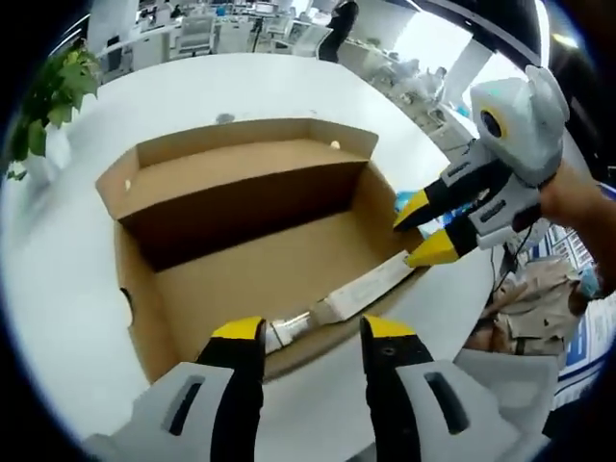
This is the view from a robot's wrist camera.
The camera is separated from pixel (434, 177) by 48.3 cm.
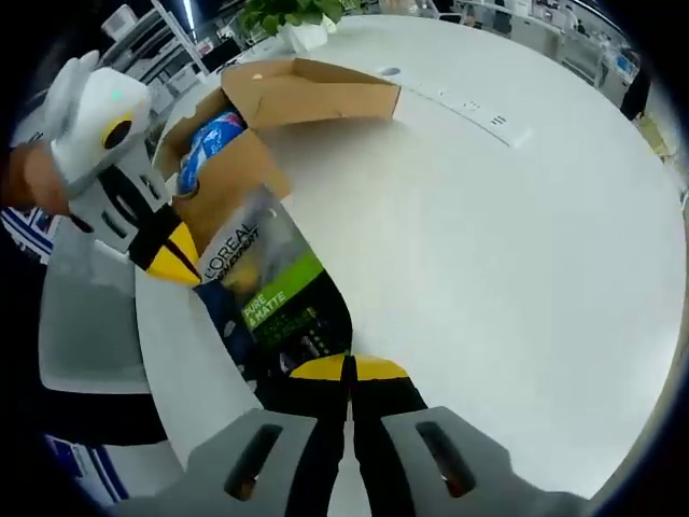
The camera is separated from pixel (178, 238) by 14.4 cm.
